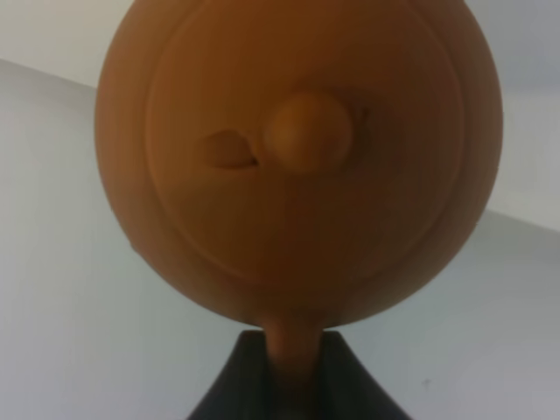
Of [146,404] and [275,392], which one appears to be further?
[146,404]

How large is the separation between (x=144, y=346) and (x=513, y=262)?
0.222 metres

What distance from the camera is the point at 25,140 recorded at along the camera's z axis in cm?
31.4

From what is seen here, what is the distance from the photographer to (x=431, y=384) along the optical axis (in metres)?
0.318

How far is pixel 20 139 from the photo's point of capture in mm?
314

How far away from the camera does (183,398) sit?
0.323 m

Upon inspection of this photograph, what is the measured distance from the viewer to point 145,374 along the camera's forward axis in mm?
328

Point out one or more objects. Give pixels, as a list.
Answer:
- brown teapot (298, 157)

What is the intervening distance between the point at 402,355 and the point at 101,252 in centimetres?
19.2

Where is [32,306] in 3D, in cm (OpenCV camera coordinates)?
(-15.5, 5.7, 33.0)

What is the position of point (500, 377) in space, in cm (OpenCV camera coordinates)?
(12.3, 9.4, 30.7)

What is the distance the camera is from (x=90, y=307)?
0.329 m

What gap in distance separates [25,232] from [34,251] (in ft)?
0.042

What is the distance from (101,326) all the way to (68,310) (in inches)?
0.90

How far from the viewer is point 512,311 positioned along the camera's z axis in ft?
0.981

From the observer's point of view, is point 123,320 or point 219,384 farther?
point 123,320

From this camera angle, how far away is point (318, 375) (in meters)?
0.102
